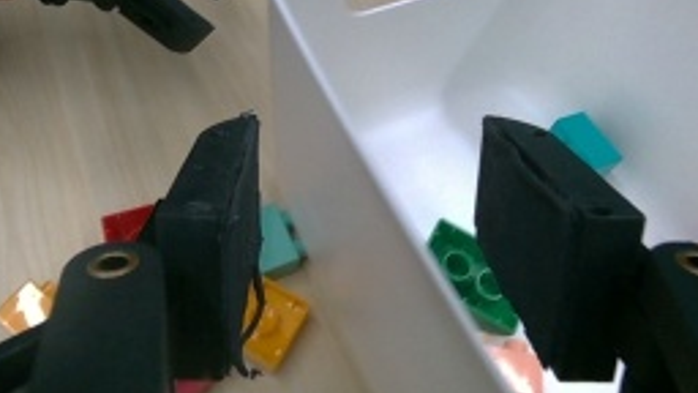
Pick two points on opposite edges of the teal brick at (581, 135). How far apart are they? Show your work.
Actual size ≈ 3.3 cm
Opposite edges: (564, 118), (614, 168)
Size in pixels = √((614 - 564)² + (168 - 118)²) = 71 px
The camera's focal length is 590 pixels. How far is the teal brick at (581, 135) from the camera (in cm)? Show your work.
Depth = focal length × actual size / size in pixels = 590 × 3.3 / 71 = 27.4 cm
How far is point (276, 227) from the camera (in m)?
0.279
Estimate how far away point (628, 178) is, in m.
0.305
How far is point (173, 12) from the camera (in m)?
0.272
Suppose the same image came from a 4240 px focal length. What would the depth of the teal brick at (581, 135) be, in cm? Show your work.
Depth = focal length × actual size / size in pixels = 4240 × 3.3 / 71 = 197.1 cm
